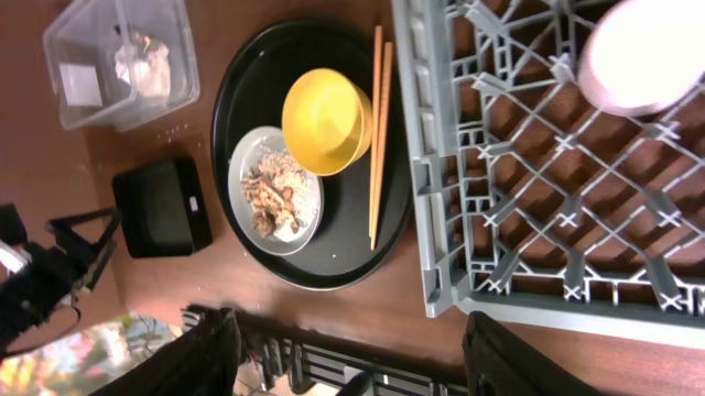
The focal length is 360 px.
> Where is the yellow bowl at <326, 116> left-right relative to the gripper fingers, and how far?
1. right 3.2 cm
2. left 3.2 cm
2
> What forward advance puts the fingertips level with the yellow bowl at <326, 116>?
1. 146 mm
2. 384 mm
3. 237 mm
2
